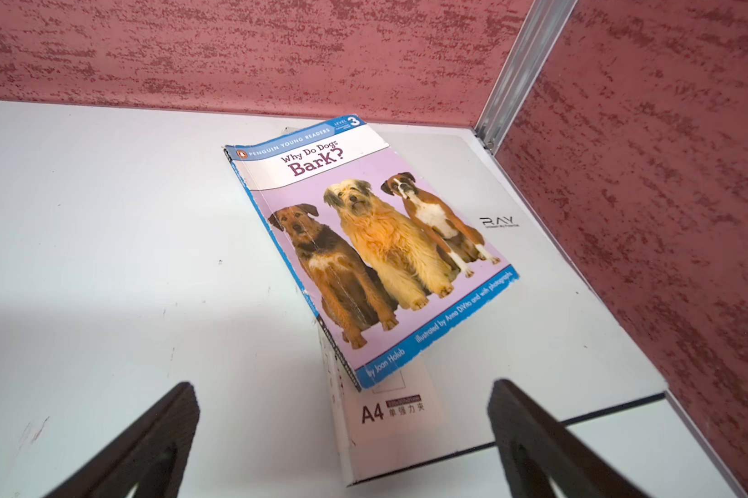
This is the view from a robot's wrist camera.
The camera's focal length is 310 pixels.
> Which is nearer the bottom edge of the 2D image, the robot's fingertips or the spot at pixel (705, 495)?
The spot at pixel (705, 495) is closer to the bottom edge than the robot's fingertips.
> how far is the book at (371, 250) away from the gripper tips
14.6 cm away.
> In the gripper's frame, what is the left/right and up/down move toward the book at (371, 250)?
Move the gripper 2.3 cm to the right and 3.3 cm down.
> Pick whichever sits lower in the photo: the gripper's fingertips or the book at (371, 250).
The gripper's fingertips are lower in the photo.
